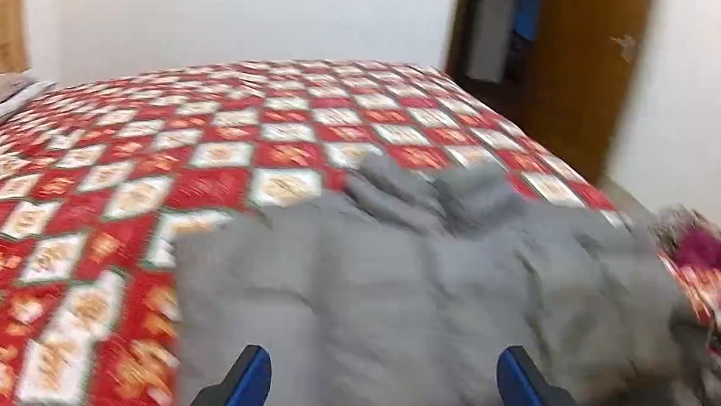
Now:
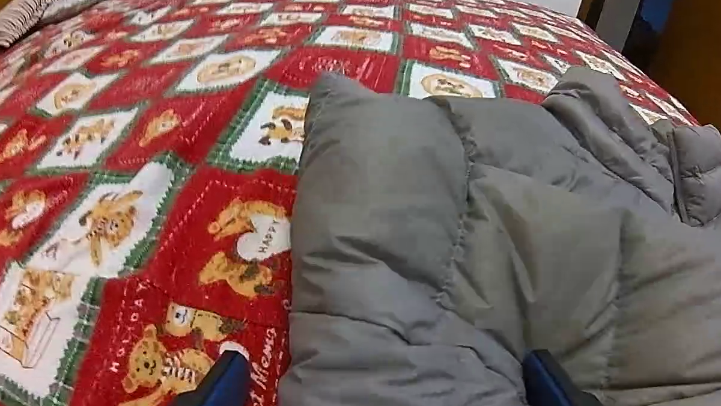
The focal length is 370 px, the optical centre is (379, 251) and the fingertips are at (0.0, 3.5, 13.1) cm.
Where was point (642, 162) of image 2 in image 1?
[412, 210]
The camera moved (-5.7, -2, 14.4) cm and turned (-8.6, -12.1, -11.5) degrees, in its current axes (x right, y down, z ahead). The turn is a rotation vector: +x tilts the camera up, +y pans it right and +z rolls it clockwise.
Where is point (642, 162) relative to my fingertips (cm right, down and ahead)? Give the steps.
Same point in image 1: (412, 210)
Lens distortion: too large to triangulate
Depth ≈ 22.9 cm
Right of the camera ≈ 20.5 cm
Down from the camera ≈ -6.9 cm
From the fingertips = (right, down, depth) − fingertips = (20.5, -6.9, 22.9) − (0.0, 3.5, 13.1) = (20.5, -10.4, 9.8) cm
Between the fingers? no
